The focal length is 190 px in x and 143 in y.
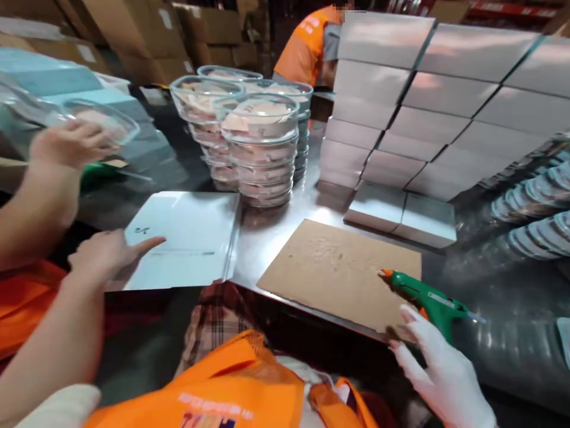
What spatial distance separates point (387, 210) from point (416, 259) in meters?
0.177

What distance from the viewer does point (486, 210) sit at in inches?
23.43

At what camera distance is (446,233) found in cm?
41.0

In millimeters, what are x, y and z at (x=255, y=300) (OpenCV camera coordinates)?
(-84, 339, 571)

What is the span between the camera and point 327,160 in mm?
568

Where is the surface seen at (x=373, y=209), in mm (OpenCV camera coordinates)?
(234, -17, 472)

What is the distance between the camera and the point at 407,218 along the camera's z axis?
44.4cm

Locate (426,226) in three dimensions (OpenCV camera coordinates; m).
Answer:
(0.353, 0.042, 0.424)

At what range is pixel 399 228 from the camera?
0.445 meters

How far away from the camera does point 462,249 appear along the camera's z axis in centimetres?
68.6

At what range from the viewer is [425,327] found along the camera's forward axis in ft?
0.765

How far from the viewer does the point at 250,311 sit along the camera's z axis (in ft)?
1.734

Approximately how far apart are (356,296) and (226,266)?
0.282 metres

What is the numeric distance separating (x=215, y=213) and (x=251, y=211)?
0.142m

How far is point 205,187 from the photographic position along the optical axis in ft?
2.197
